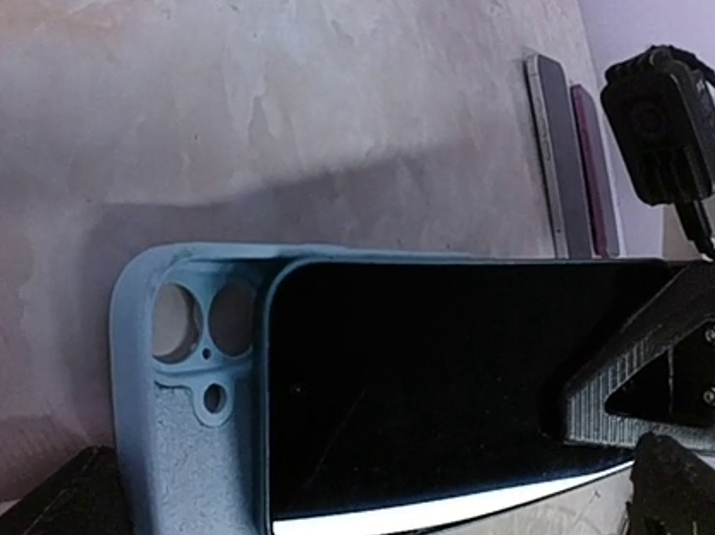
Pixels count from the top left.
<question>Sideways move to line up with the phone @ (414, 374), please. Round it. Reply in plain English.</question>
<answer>Something like 1 cm right.</answer>
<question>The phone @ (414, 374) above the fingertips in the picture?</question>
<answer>Yes.</answer>
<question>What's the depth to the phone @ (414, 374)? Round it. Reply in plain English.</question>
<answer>It's 14 cm away.</answer>
